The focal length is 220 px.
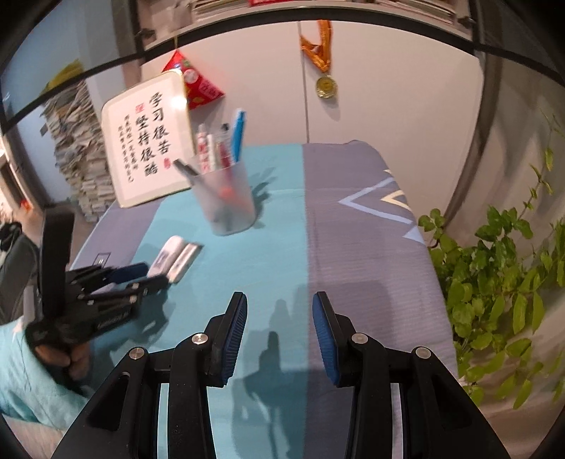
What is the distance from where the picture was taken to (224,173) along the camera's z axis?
0.215 m

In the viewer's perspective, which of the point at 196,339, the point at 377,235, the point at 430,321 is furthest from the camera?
the point at 377,235

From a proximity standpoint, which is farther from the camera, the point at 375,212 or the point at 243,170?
the point at 375,212

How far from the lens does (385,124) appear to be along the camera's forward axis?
49.8 centimetres

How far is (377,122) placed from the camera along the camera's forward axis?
500mm

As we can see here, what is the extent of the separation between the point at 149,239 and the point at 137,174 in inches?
5.96

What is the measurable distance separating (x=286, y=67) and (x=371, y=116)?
0.872 ft

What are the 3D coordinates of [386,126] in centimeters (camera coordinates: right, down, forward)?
(30.0, -32.5, 50.0)

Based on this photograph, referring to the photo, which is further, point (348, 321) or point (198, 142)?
point (198, 142)

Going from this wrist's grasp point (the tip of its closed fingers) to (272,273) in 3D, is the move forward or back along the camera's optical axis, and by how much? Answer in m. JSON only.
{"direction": "forward", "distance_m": 0.105}

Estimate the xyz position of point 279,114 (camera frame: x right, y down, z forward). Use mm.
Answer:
(-3, -360, 547)

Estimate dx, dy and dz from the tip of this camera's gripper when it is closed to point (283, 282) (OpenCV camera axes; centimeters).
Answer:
(0.2, 0.7, 9.5)

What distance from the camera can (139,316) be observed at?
0.204 meters

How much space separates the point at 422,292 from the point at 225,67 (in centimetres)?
66.5

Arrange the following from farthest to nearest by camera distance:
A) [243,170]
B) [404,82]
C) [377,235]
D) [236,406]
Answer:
[404,82] → [377,235] → [243,170] → [236,406]

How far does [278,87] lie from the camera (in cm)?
48.4

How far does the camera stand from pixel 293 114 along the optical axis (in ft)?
1.770

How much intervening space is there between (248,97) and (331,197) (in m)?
0.434

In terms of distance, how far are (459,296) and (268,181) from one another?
0.389 meters

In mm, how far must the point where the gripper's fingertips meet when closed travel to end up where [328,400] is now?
102

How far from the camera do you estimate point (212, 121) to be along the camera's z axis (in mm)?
584

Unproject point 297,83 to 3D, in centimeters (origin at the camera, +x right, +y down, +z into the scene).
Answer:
(4.3, -41.9, 46.7)

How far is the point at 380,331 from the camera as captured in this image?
0.573ft

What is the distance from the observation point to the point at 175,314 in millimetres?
208

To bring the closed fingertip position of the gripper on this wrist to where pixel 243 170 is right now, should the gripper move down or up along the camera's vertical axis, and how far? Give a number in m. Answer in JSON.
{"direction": "up", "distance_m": 0.116}

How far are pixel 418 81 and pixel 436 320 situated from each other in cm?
57.8

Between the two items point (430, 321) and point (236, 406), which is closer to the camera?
point (236, 406)
